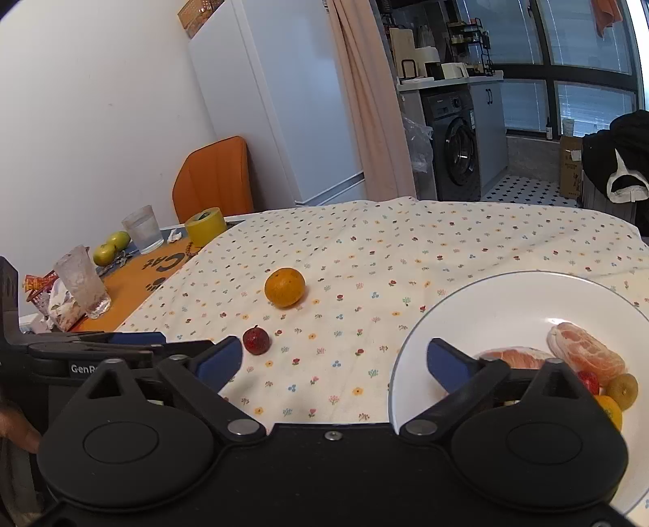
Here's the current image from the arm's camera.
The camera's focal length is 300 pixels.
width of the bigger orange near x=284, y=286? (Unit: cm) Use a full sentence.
To grasp the bigger orange near x=284, y=286, the gripper must open about 4 cm.
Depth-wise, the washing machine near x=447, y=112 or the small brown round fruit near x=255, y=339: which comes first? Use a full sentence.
Measured from the camera, the closer of the washing machine near x=447, y=112 and the small brown round fruit near x=255, y=339 is the small brown round fruit.
